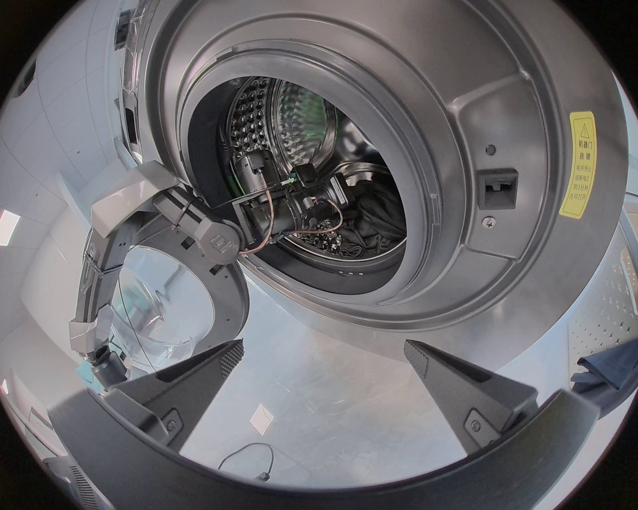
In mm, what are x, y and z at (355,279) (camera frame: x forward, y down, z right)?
(270, 41, 58)

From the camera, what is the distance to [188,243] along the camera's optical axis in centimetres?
27.7

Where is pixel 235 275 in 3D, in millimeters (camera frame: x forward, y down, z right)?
(344, 45, -178)

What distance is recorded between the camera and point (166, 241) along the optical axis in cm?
26.0

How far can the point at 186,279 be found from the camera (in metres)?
0.298

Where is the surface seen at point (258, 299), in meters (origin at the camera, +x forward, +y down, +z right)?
(0.918, 0.255, -0.341)

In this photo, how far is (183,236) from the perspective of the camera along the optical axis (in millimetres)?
269

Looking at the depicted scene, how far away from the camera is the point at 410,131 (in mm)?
66

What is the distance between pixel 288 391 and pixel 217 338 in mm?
297

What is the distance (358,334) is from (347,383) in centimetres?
20.3

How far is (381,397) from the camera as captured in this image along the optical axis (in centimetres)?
34.7

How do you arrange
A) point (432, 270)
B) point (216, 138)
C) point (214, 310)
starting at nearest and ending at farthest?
point (432, 270), point (216, 138), point (214, 310)

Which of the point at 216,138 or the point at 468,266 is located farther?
the point at 216,138

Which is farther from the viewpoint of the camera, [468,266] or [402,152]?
[468,266]

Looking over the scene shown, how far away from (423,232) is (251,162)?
0.214m

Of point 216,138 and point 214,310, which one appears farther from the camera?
point 214,310

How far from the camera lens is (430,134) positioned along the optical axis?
0.207 feet

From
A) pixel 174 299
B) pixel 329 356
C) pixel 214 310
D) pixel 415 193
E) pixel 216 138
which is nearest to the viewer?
pixel 415 193

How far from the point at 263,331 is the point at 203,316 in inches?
17.11

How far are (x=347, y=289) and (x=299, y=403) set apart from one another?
1.475 ft

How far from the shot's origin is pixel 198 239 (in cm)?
18.8

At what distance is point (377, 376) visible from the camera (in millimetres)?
395

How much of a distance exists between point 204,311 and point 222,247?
24.3 centimetres
